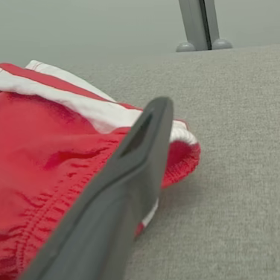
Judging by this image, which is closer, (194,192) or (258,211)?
(258,211)

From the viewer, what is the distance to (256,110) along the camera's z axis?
0.884ft

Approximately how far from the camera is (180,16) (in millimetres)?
645

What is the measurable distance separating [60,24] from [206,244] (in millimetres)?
624

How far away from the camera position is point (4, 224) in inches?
6.72

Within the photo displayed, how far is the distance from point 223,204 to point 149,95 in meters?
0.147

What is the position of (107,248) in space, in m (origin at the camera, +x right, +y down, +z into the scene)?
(-0.005, 0.019, 0.073)

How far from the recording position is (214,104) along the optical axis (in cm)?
29.1

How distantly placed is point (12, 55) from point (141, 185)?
0.782m

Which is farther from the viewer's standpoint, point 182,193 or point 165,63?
point 165,63

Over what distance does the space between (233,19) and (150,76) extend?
0.340 meters

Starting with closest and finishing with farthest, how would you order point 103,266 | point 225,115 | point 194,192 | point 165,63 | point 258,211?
point 103,266, point 258,211, point 194,192, point 225,115, point 165,63

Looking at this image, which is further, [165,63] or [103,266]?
[165,63]

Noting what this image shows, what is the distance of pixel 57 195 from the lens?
7.34 inches

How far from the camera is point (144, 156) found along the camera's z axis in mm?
87

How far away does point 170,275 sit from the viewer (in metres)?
0.190

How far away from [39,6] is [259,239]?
2.142 feet

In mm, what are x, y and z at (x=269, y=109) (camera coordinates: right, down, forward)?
(96, -22, 265)

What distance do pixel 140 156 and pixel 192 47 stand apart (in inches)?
24.51

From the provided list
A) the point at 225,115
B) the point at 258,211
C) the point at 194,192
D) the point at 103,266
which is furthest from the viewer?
the point at 225,115

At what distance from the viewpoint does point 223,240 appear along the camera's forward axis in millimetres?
194

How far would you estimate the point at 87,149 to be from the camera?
21.3cm

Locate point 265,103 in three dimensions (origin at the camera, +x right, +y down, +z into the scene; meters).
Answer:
(0.096, -0.027, 0.273)
